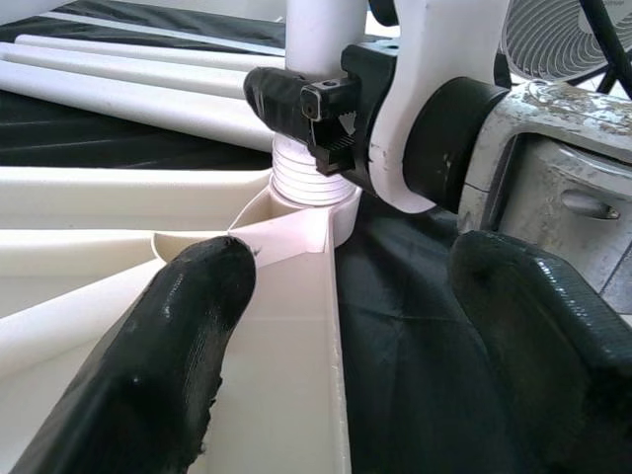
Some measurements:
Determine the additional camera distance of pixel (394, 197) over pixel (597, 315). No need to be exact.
Roughly 3 inches
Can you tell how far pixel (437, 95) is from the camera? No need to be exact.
Roughly 5 inches
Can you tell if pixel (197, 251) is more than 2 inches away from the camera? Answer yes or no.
Yes
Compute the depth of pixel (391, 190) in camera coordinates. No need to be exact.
Roughly 6 inches
